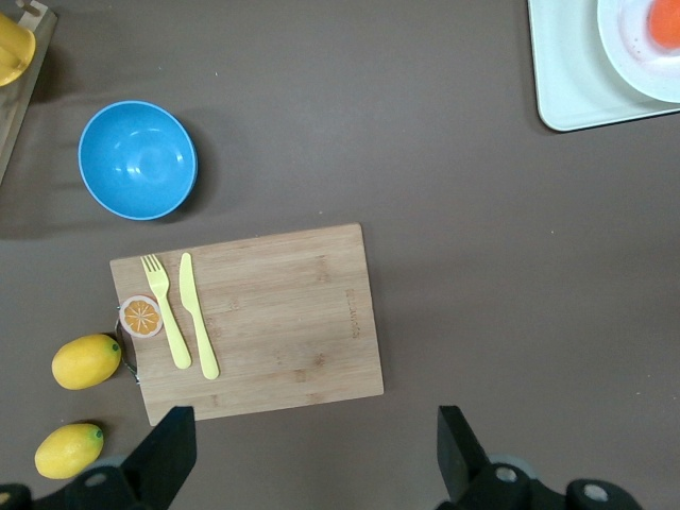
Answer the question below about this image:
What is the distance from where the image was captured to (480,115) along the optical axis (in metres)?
0.52

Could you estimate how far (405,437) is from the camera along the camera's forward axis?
587 mm

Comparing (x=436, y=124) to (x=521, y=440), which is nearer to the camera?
(x=436, y=124)

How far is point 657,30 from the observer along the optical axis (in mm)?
497

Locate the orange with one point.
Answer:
(669, 21)

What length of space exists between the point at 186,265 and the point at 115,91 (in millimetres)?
232

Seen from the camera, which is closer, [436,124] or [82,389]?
[436,124]

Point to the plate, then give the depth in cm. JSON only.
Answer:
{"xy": [627, 48], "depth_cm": 50.7}

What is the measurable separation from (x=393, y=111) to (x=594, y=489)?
48.5 centimetres

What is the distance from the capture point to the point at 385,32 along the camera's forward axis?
0.50m

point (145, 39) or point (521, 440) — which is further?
point (521, 440)

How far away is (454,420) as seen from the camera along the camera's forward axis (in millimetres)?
135

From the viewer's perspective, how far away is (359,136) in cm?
52.1

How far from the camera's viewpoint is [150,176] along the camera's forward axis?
515 millimetres

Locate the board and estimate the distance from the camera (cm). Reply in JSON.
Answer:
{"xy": [276, 319], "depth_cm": 54.6}

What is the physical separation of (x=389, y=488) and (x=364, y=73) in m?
0.57

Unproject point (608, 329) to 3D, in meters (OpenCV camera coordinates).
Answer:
(0.367, 0.097, 0.565)

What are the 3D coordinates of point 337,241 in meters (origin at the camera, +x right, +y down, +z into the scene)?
(-0.008, -0.023, 0.530)

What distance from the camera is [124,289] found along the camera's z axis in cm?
53.6

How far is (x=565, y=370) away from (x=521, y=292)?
133 mm
